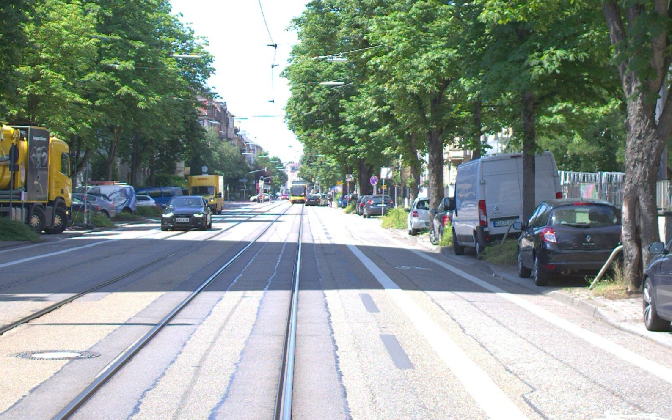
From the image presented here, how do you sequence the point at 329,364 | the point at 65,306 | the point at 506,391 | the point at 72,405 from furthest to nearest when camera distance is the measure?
the point at 65,306, the point at 329,364, the point at 506,391, the point at 72,405

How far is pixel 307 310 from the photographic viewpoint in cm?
1848

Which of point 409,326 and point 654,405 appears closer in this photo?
point 654,405

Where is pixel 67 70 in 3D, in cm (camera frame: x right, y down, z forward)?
(-1119, -580, 6021)

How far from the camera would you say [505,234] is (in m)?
34.0

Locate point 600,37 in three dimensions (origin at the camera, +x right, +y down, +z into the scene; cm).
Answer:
(531, -343, 2916)

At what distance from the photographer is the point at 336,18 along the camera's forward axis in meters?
53.6

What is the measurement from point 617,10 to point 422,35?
16845mm

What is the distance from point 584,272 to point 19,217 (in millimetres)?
24994

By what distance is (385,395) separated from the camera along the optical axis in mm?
10817

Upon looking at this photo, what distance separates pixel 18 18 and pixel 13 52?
8.53 feet

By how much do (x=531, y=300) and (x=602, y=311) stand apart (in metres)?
2.18

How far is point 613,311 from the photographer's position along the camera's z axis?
18.9 meters

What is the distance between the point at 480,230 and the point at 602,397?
82.8ft

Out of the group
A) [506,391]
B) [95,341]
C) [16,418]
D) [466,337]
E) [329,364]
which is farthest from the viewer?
[466,337]

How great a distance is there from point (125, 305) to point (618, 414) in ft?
32.0

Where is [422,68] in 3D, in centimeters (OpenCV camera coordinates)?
(252, -412, 4254)

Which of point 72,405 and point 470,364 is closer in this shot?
point 72,405

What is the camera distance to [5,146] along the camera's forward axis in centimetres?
4851

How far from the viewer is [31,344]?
547 inches

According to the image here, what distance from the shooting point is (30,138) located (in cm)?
5037

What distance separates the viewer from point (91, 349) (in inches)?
535
